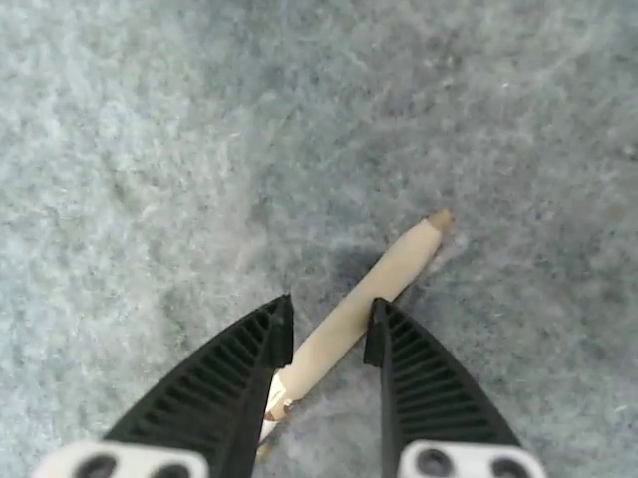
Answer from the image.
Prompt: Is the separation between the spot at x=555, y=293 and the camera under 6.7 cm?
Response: No.

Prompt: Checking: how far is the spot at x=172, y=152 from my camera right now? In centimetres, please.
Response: About 16.7 cm.

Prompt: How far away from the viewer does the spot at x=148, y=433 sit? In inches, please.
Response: About 3.3 in.

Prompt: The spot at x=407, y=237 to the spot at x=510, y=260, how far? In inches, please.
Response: About 1.3 in.

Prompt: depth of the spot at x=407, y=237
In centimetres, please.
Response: About 14.9 cm.

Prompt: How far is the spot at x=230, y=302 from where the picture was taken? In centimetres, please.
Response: About 17.1 cm.

